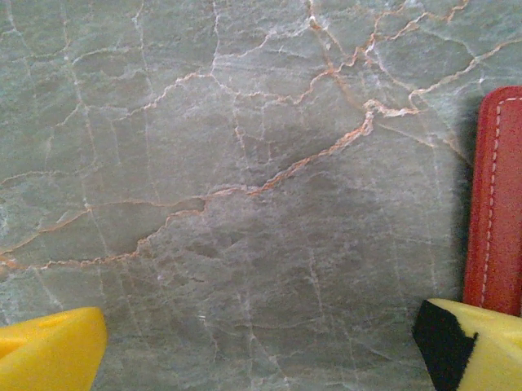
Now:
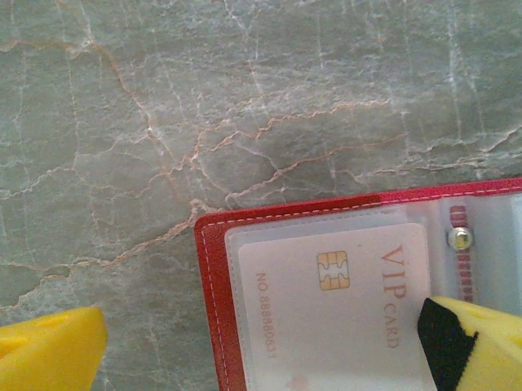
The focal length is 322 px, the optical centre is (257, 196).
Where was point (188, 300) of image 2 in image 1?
[360, 227]
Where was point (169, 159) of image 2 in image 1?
[337, 53]
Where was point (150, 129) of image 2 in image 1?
[313, 17]
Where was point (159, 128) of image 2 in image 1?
[324, 15]
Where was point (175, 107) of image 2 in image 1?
out of view
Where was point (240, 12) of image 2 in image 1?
out of view
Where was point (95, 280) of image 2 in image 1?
[239, 212]
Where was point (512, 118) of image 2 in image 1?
out of view
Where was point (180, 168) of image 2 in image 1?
[352, 63]
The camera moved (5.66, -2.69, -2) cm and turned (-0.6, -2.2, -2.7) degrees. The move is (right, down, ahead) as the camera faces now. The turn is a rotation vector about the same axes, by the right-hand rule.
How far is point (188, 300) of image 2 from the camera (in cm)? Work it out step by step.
In image 1: (360, 227)
Lens distortion: small
With the camera's turn undone = (360, 227) rotated by (0.6, 2.2, 2.7) degrees = (372, 229)
Disparity in x = 372 − 188 = 184 px
Pixels from centre = 372 − 257 = 115 px
Depth = (focal length × move right − pixels from centre × move ahead) / disparity = (322 × 5.66 − 115 × (-2)) / 184 = (1822.52 − (-230)) / 184 = 2052.52 / 184 = 11.2 cm
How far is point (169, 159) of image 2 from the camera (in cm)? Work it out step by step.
In image 1: (337, 53)
Lens distortion: small
With the camera's turn undone = (337, 53) rotated by (0.6, 2.2, 2.7) degrees = (358, 52)
Disparity in x = 358 − 169 = 189 px
Pixels from centre = 358 − 257 = 101 px
Depth = (focal length × move right − pixels from centre × move ahead) / disparity = (322 × 5.66 − 101 × (-2)) / 189 = (1822.52 − (-202)) / 189 = 2024.52 / 189 = 10.7 cm
